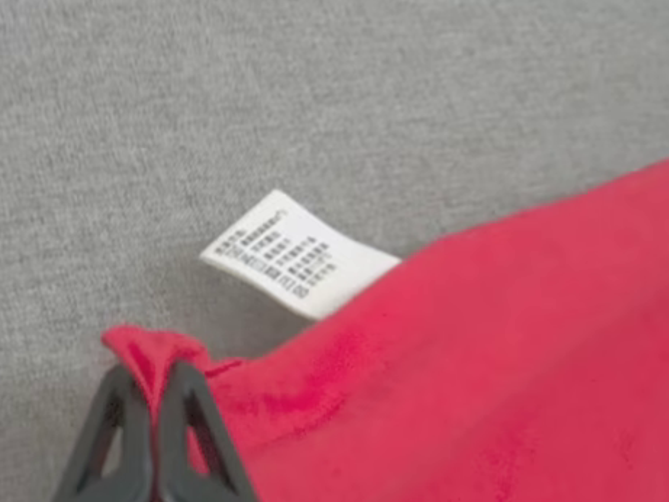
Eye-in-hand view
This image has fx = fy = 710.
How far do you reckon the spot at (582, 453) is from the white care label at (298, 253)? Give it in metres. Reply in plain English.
The straight-line distance between the spot at (582, 453) and the white care label at (298, 253) is 0.088 metres.
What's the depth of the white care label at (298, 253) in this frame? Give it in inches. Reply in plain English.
From the viewpoint of this photo, the white care label at (298, 253) is 6.5 inches away.
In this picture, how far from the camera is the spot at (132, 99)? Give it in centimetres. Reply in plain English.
Looking through the camera, the spot at (132, 99) is about 17.3 centimetres away.
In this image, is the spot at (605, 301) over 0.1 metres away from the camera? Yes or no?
yes
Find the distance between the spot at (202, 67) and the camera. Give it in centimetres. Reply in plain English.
The depth of the spot at (202, 67) is 18.6 centimetres.
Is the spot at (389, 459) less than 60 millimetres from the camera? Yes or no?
no
